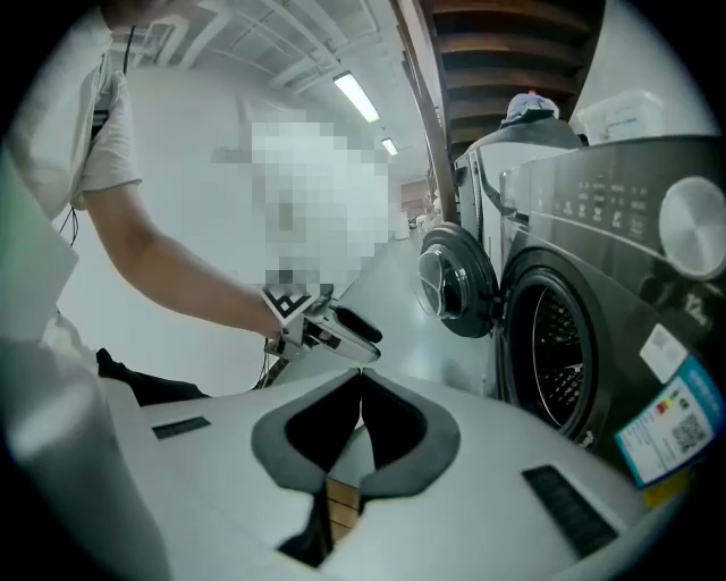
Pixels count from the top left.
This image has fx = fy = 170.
1. Find out if the spot at x=351, y=300 is farther than 100 in from the camera
Reply YES or NO.
NO
2. How far off is the spot at x=357, y=305 from whoever took this picture? Round it. Reply in plain English.
From where the picture was taken, the spot at x=357, y=305 is about 68 in away.
3. depth of the spot at x=300, y=378
Round it. Reply in plain English.
The camera is separated from the spot at x=300, y=378 by 40 in.
